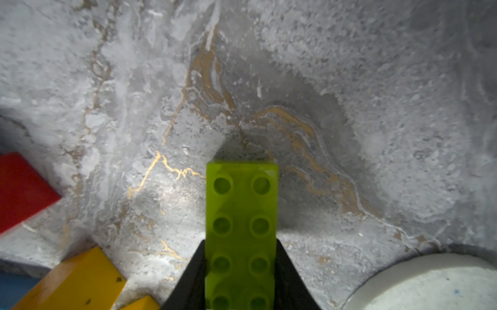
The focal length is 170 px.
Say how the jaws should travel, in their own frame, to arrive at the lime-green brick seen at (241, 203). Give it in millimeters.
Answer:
left by 0 mm, up by 36 mm and back by 5 mm
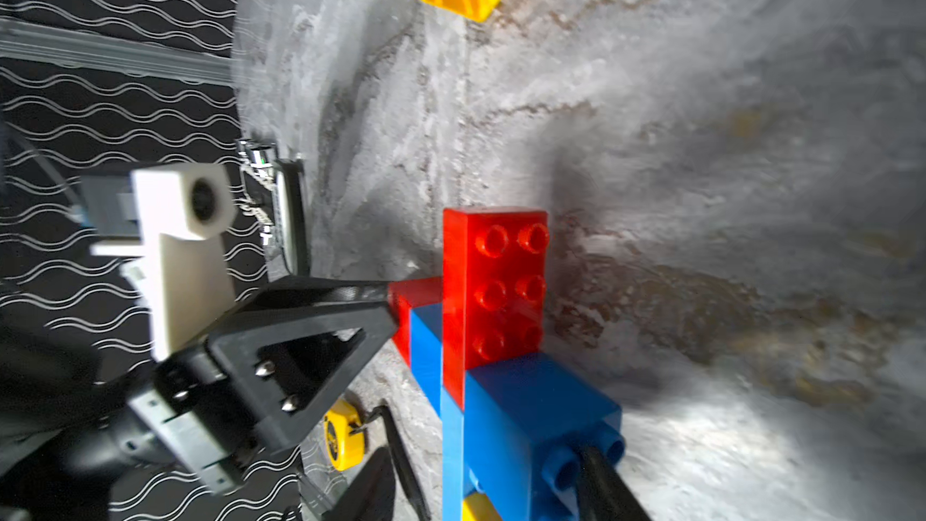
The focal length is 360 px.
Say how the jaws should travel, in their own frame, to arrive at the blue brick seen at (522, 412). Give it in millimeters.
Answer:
right by 9 mm, up by 8 mm and forward by 10 mm
